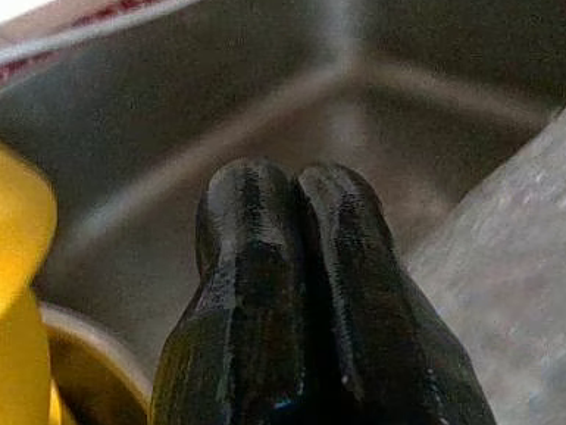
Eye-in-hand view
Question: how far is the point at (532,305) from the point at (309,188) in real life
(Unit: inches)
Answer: 2.9 inches

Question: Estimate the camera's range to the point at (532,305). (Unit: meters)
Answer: 0.139 meters

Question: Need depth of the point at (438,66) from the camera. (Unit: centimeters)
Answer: 52.7 centimeters

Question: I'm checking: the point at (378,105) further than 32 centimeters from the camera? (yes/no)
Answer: yes

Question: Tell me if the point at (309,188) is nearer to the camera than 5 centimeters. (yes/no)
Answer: no

